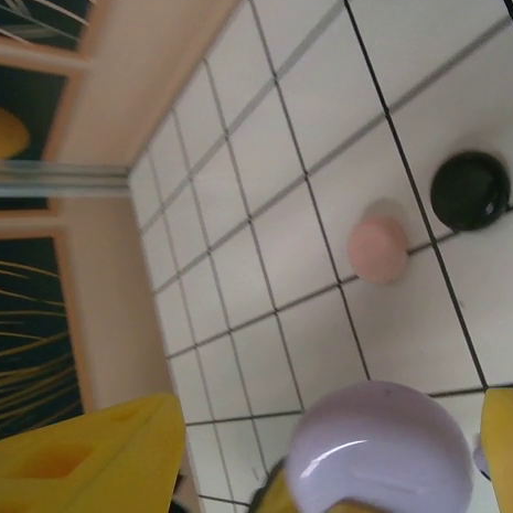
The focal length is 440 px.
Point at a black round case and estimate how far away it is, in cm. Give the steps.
Location: (471, 190)
Opposite edges: (470, 150), (470, 231)
Span in the image = 231 − 150 = 81 px
Actual span ≈ 4.7 cm
Depth = focal length × actual span ÷ span in the image = 440 × 4.7 ÷ 81 = 25.5 cm
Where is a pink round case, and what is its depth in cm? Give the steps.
Location: (378, 250)
Opposite edges: (346, 247), (408, 247)
Span in the image = 408 − 346 = 62 px
Actual span ≈ 4.7 cm
Depth = focal length × actual span ÷ span in the image = 440 × 4.7 ÷ 62 = 33.4 cm
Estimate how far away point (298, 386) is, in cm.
42.3
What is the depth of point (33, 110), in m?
0.56
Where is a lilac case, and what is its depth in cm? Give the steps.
Location: (380, 447)
Opposite edges: (291, 447), (467, 447)
Span in the image = 467 − 291 = 176 px
Actual span ≈ 4.5 cm
Depth = focal length × actual span ÷ span in the image = 440 × 4.5 ÷ 176 = 11.2 cm
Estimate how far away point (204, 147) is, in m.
0.52
